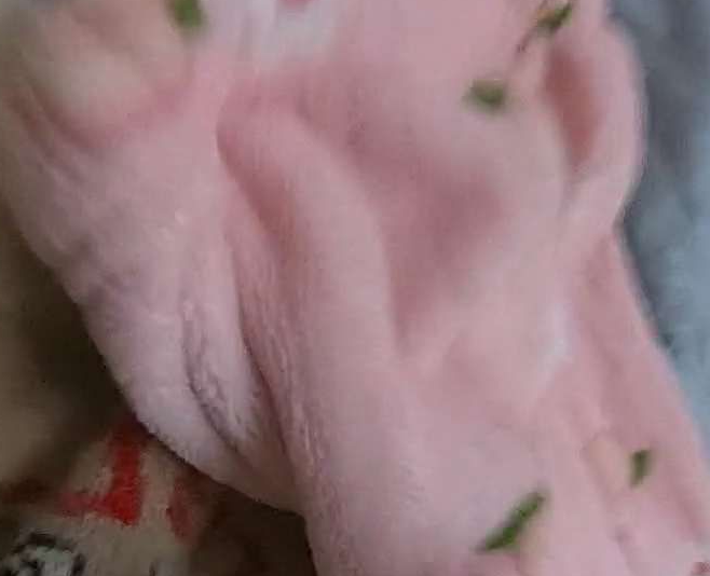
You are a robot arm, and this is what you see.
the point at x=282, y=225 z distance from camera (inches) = 5
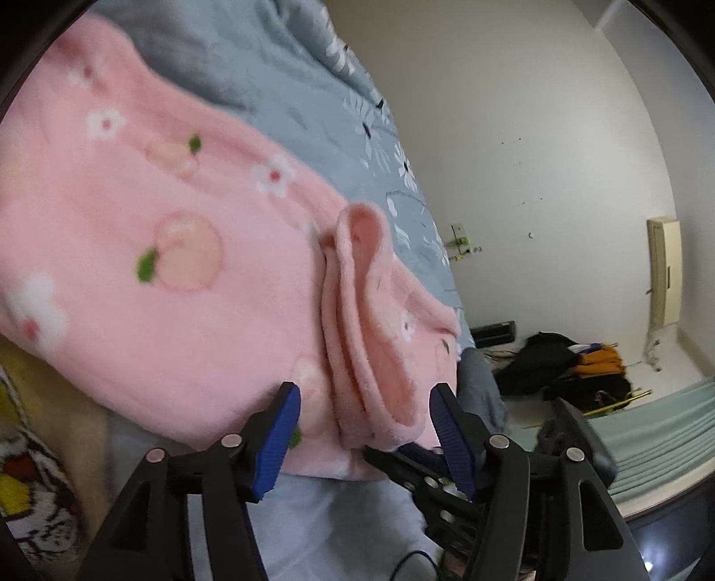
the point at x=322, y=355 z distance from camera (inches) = 6
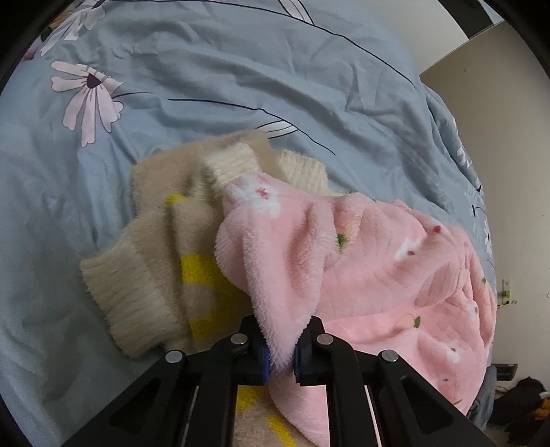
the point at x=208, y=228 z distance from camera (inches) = 5
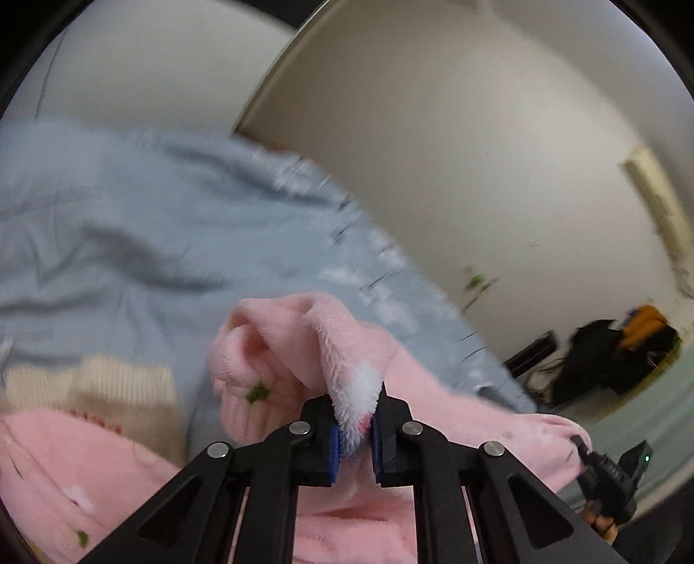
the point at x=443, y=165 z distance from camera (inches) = 61
